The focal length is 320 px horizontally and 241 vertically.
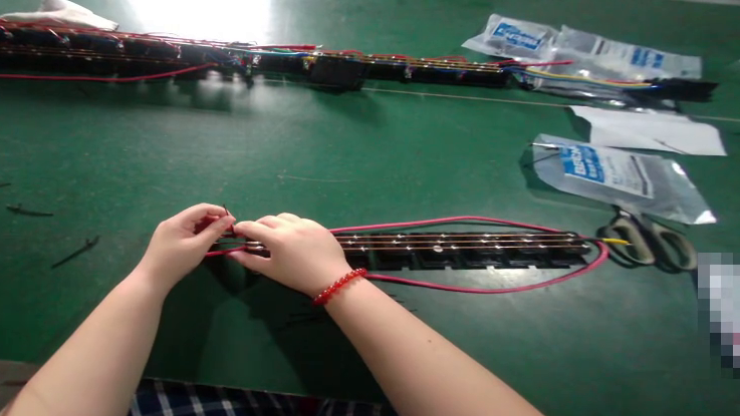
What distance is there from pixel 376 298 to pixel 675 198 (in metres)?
0.53

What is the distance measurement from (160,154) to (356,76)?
1.282 ft

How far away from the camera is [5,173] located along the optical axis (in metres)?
0.34

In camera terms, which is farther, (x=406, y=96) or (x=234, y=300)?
(x=406, y=96)

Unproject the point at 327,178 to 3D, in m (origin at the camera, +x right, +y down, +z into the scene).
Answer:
(-0.062, -0.058, 0.472)

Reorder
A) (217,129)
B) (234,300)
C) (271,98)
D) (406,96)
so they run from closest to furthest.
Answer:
1. (234,300)
2. (217,129)
3. (271,98)
4. (406,96)

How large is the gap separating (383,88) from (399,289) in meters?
0.48

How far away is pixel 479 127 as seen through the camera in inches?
24.32

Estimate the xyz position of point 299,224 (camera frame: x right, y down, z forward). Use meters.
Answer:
(-0.076, 0.024, 0.345)

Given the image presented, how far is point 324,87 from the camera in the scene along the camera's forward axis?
23.17 inches

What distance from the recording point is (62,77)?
44.5 centimetres

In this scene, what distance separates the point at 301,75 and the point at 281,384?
0.63 m

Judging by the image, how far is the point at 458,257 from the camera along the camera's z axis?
44.3 cm

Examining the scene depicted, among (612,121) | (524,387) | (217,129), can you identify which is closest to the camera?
(524,387)

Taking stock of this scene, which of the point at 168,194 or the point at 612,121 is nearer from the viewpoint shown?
the point at 168,194

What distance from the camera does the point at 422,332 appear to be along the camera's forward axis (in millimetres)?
303

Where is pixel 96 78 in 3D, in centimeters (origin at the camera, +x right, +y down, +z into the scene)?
(-49.6, -31.9, 46.7)

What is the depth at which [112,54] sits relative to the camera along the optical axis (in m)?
0.45

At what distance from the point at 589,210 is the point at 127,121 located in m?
0.73

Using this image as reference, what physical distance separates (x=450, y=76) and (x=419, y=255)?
0.49 meters

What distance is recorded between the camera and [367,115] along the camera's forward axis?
0.57m

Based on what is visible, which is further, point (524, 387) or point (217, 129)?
point (217, 129)

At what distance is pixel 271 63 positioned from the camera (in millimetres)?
580
